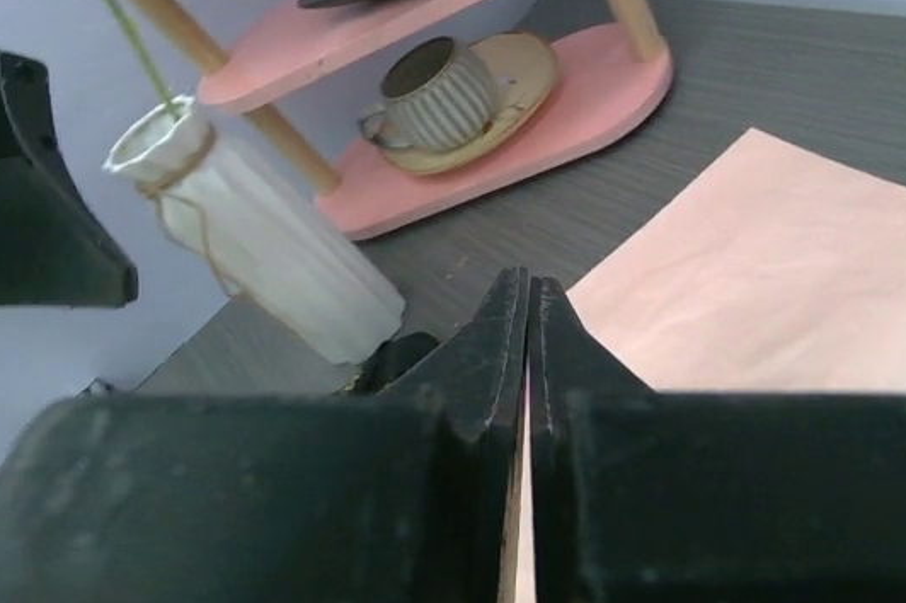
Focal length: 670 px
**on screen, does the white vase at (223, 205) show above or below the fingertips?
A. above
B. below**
A

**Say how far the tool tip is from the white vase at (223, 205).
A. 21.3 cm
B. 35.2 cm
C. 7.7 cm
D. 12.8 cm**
B

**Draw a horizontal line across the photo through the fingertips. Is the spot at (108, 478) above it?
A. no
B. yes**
A

